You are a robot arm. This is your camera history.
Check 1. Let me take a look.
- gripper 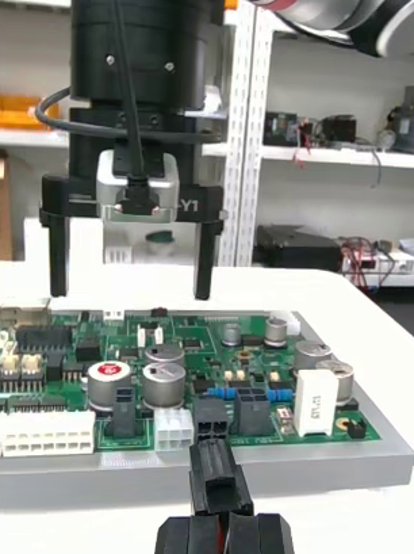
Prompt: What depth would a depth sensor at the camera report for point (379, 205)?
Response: 3059 mm.

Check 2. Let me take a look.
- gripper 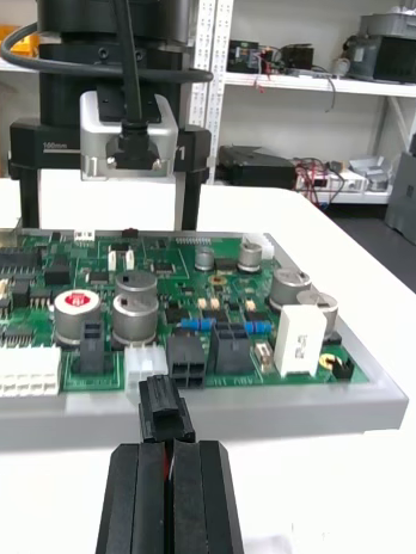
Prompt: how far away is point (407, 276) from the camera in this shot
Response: The camera is 2261 mm from point (407, 276).

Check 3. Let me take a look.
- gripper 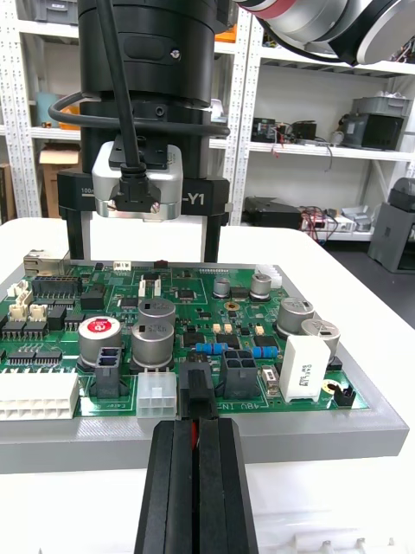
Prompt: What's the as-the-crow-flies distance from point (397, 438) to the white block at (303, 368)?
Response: approx 46 mm

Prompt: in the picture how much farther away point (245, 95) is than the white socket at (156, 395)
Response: It's 1959 mm deeper.

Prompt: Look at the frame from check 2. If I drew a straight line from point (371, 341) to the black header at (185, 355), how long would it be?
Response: They're about 370 mm apart.

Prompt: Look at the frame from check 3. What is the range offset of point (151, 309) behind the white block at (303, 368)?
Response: Close to 37 mm.

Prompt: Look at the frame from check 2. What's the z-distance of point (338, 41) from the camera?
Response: Somewhere near 2845 mm.

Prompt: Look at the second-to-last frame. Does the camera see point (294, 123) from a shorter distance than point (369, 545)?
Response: no

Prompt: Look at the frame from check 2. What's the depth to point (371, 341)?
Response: Approximately 491 mm.

